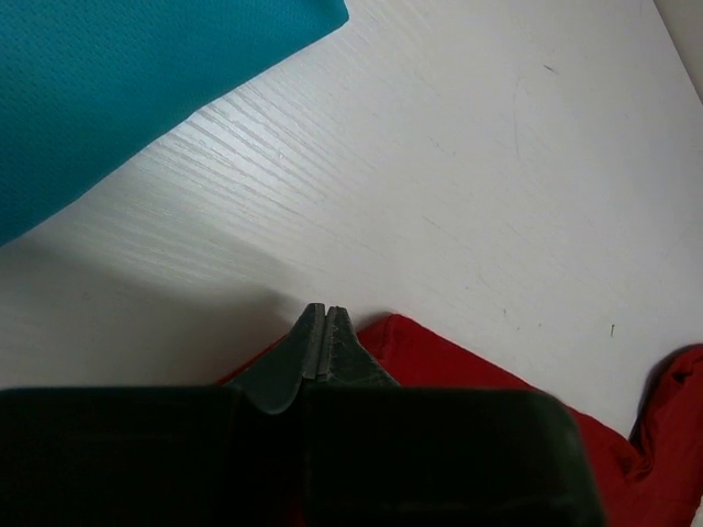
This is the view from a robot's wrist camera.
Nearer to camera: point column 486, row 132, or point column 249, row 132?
point column 249, row 132

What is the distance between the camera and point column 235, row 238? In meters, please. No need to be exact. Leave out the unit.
0.16

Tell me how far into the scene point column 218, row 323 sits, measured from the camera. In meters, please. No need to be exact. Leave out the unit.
0.16

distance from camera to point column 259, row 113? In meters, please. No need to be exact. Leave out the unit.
0.15

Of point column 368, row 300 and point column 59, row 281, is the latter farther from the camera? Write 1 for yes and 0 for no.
0

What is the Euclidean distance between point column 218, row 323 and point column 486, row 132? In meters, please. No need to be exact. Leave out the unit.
0.15

